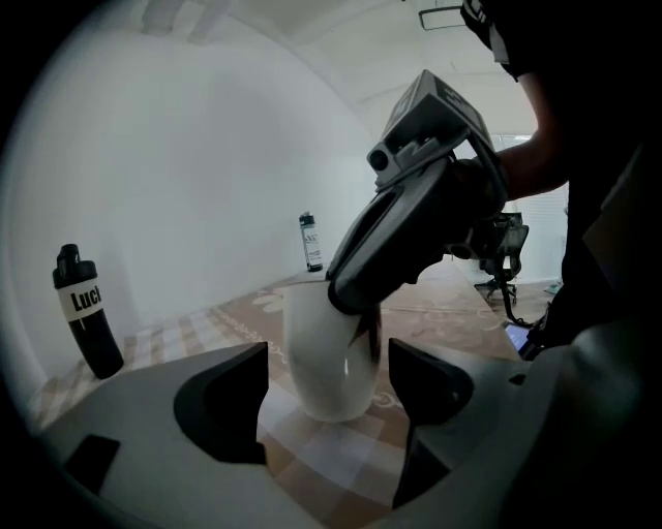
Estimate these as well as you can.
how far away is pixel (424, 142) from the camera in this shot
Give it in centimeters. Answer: 9.9 centimeters.
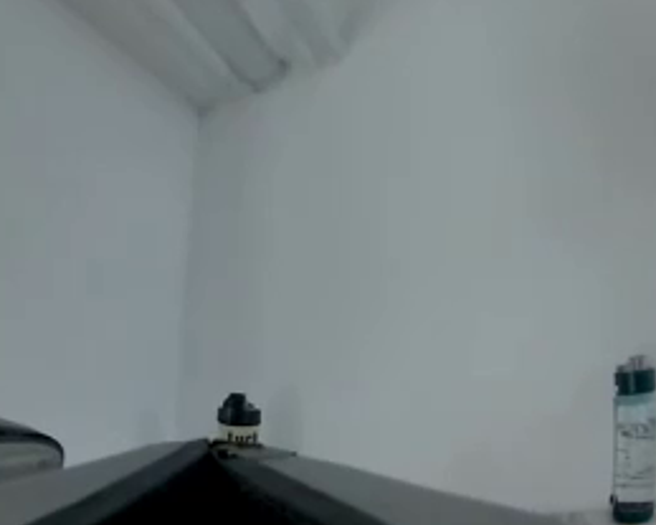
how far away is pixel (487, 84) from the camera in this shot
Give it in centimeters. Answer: 87.8 centimeters.
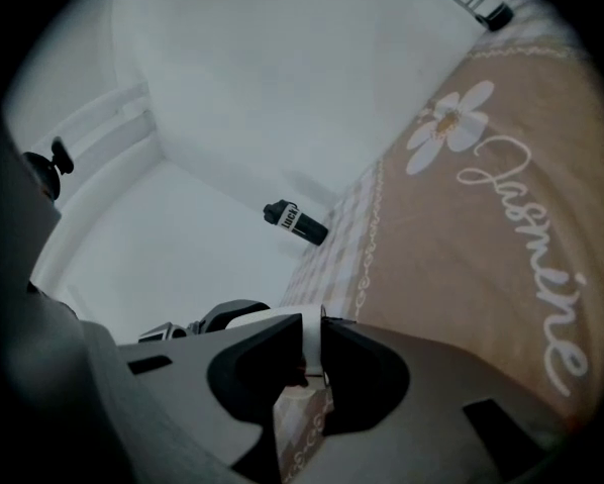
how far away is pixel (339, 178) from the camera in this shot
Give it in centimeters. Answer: 46.8 centimeters.
